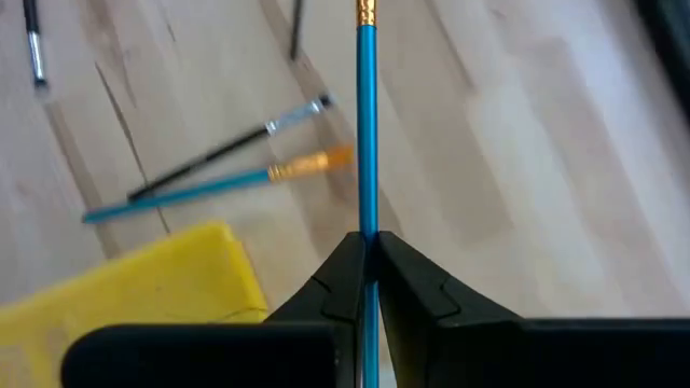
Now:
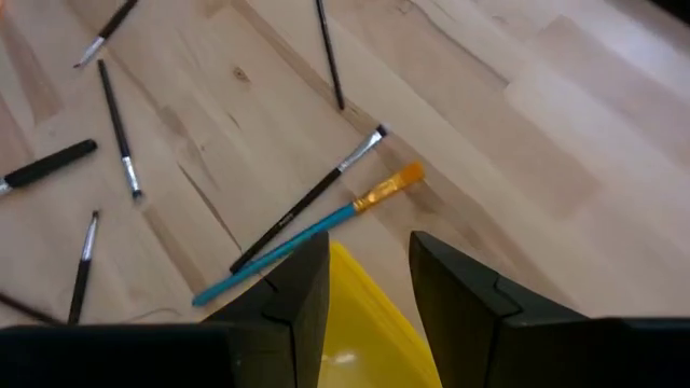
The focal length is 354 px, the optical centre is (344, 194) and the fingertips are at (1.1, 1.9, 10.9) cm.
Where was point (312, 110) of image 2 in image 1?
[260, 51]
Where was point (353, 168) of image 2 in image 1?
[283, 131]
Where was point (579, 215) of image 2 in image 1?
[479, 247]
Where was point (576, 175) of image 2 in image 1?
[494, 209]
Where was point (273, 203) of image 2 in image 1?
[189, 140]
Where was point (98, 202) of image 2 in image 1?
out of view
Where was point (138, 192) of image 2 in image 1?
[42, 81]
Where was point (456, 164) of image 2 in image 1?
[387, 162]
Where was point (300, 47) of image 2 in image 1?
out of view
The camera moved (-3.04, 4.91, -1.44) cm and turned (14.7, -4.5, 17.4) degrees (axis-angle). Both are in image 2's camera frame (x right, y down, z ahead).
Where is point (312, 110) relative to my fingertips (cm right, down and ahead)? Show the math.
In image 1: (260, 51)
Lens distortion: small
Without the rotation = (260, 51) rotated by (-14.7, 4.5, -17.4) degrees = (270, 174)
Parallax in y = 174 - 110 = 64 px
Pixels from centre = 174 - 194 = -20 px
Depth = (focal length * move down - pixels from centre * move ahead) / parallax = (354 * 4.91 - (-20) * (-1.44)) / 64 = (1738.14 - 28.8) / 64 = 1709.34 / 64 = 26.7 cm
Right of the camera = (x - centre x) * depth / focal length = (312 - 344) * 26.7 / 354 = -2.4 cm
Down from the camera = (y - centre y) * depth / focal length = (110 - 194) * 26.7 / 354 = -6.3 cm
From the fingertips = (right, down, depth) - fingertips = (-2.4, -6.3, 26.7) - (1.1, 1.9, 10.9) = (-3.5, -8.2, 15.8) cm
Is that point where the fingertips would close? no
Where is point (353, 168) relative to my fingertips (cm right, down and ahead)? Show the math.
In image 1: (283, 131)
Lens distortion: small
Without the rotation = (283, 131) rotated by (-14.7, 4.5, -17.4) degrees = (309, 238)
Parallax in y = 238 - 168 = 70 px
Pixels from centre = 238 - 194 = 44 px
Depth = (focal length * move down - pixels from centre * move ahead) / parallax = (354 * 4.91 - 44 * (-1.44)) / 70 = (1738.14 - (-63.36)) / 70 = 1801.5 / 70 = 25.7 cm
Right of the camera = (x - centre x) * depth / focal length = (353 - 344) * 25.7 / 354 = 0.7 cm
Down from the camera = (y - centre y) * depth / focal length = (168 - 194) * 25.7 / 354 = -1.9 cm
From the fingertips = (right, down, depth) - fingertips = (0.7, -1.9, 25.7) - (1.1, 1.9, 10.9) = (-0.4, -3.8, 14.8) cm
Is that point where the fingertips would close? no
